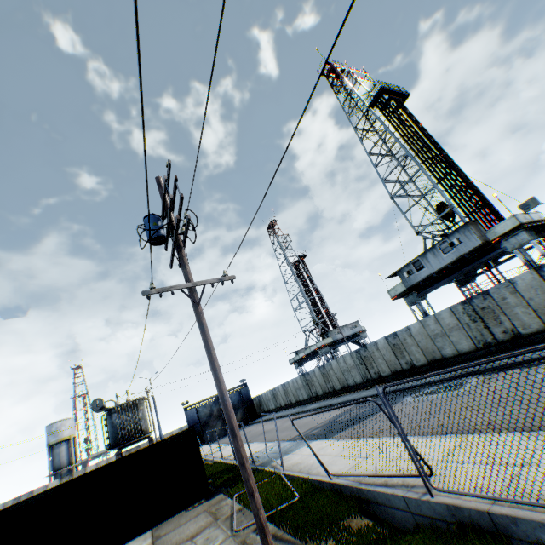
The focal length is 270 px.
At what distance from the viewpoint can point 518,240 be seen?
18031 millimetres

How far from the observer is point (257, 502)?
516cm

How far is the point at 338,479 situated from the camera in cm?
819

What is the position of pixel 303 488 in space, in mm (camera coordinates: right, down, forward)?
(1011, 7024, 8867)

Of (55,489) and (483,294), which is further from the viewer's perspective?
(483,294)

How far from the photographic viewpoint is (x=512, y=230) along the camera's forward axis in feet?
59.5

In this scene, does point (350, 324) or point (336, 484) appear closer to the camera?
point (336, 484)

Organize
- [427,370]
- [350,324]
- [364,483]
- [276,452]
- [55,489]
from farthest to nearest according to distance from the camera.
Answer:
1. [350,324]
2. [427,370]
3. [276,452]
4. [55,489]
5. [364,483]

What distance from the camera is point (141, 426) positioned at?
20312mm

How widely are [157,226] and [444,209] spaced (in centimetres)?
2725

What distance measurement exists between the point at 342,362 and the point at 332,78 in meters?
35.7

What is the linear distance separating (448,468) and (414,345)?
1549cm

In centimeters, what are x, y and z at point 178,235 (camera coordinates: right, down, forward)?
(-260, -102, 753)

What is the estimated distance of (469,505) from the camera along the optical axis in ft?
15.7

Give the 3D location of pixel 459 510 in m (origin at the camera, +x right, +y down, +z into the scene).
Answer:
(3.37, 4.29, 4.91)

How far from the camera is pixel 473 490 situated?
5133 millimetres

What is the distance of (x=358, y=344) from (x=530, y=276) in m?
43.0

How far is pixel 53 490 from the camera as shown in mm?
10961

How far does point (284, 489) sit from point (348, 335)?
38886 millimetres

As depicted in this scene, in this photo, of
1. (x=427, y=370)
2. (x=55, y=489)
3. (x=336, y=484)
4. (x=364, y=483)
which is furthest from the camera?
(x=427, y=370)

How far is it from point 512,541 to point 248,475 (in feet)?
14.3

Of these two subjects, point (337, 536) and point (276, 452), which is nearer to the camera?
point (337, 536)

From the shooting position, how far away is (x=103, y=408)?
2091 centimetres
